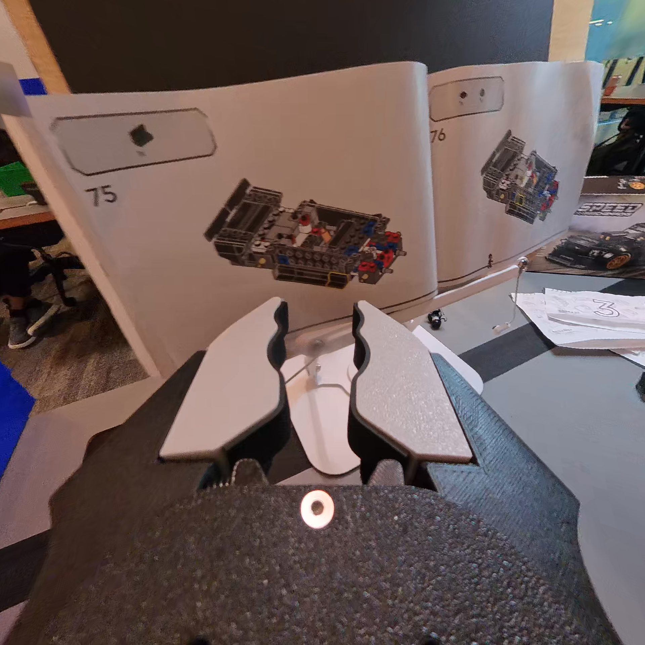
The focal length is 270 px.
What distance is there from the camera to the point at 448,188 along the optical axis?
0.573ft

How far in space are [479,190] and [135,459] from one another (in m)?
0.227

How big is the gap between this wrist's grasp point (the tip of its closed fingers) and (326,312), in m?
0.021

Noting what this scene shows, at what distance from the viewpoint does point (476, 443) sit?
0.065m

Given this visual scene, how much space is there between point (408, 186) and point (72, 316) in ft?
7.490

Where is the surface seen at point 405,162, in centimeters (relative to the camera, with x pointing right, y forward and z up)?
(4.4, 14.3, 8.5)

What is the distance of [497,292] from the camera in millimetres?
459

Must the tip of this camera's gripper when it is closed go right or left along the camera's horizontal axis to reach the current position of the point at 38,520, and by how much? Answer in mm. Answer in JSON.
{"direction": "left", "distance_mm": 261}

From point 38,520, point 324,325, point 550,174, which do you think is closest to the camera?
point 324,325

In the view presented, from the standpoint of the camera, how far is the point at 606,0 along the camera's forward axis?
3513 millimetres

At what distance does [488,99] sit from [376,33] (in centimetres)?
8.0

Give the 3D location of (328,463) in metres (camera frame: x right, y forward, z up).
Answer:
(0.006, 0.266, -0.139)

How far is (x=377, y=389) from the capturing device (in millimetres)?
79

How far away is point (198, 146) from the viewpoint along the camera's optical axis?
0.373ft

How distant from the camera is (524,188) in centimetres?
20.3

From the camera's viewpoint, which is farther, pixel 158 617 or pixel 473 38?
pixel 473 38

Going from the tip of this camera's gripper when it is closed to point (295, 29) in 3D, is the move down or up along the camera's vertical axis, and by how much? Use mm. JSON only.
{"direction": "up", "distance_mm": 124}

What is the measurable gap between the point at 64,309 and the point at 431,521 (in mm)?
2480

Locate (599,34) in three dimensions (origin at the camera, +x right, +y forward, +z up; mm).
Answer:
(3720, 3630, 3864)

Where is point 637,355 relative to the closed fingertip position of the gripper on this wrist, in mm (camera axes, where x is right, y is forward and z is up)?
(391, 191, -50)

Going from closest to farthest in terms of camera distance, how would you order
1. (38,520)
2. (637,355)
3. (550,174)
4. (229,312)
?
(229,312)
(550,174)
(38,520)
(637,355)

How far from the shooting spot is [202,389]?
0.077 m

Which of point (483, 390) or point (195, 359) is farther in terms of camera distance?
point (483, 390)

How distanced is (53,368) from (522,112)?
1.977m

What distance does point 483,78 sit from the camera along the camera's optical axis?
16.0 cm

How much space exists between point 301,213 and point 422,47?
118 millimetres

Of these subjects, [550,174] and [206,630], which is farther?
[550,174]
